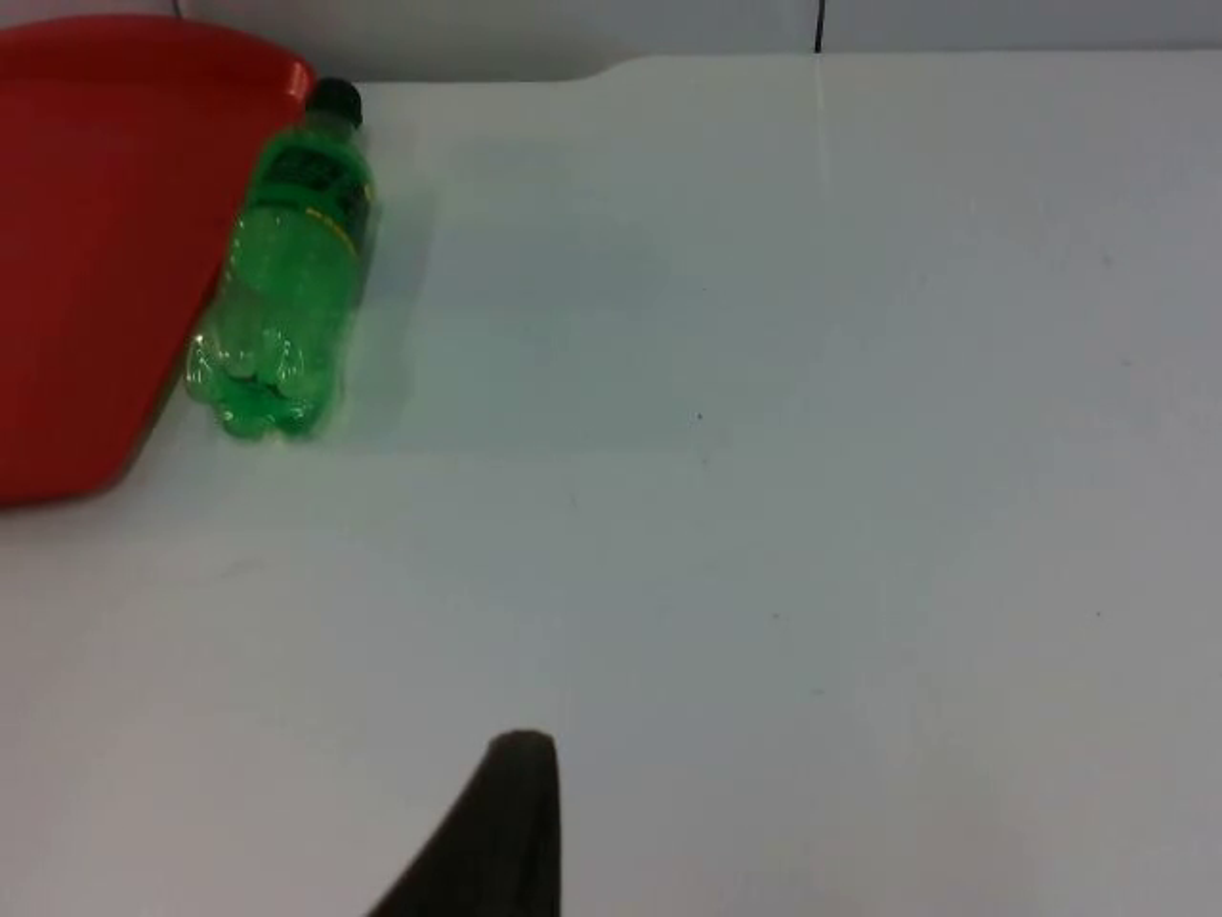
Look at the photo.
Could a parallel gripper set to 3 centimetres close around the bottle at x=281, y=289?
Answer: no
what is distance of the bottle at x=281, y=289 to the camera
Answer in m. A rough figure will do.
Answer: about 0.53 metres
